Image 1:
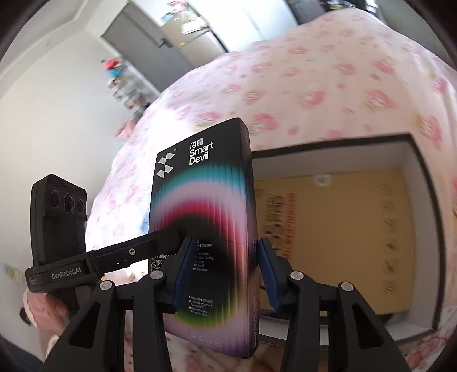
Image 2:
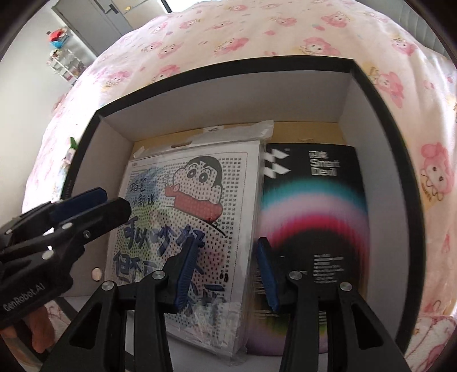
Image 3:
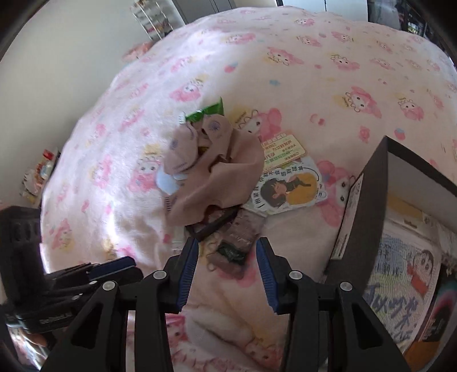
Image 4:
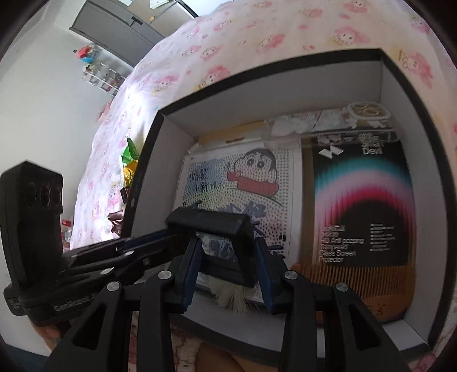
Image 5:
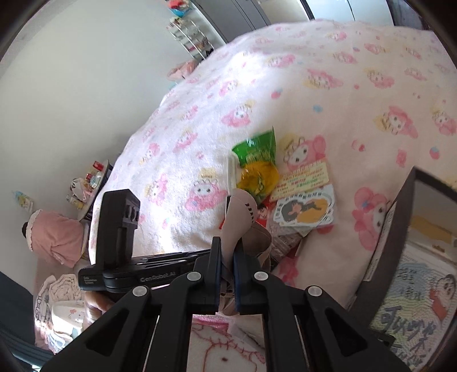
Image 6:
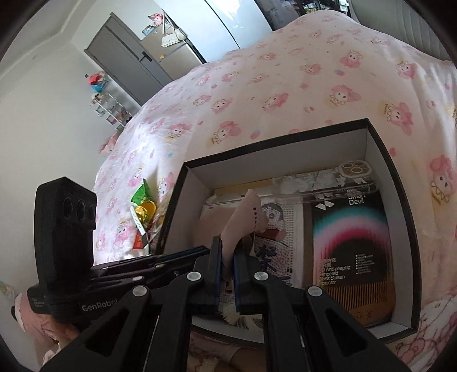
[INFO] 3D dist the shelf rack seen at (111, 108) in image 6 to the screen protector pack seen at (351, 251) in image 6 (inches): 109
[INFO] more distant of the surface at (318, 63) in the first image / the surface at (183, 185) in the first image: surface at (318, 63) in the first image
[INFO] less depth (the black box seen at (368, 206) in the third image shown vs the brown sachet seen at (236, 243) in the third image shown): black box
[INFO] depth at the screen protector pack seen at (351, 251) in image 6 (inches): 6
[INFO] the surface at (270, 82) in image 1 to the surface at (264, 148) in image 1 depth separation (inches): 5
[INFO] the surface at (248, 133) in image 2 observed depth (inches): 6
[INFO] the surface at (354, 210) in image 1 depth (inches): 9
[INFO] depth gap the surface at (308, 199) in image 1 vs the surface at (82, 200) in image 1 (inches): 6
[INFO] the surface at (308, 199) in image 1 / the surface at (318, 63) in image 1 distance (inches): 23
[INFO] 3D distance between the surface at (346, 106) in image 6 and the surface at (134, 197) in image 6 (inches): 24
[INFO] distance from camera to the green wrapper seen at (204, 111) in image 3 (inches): 10
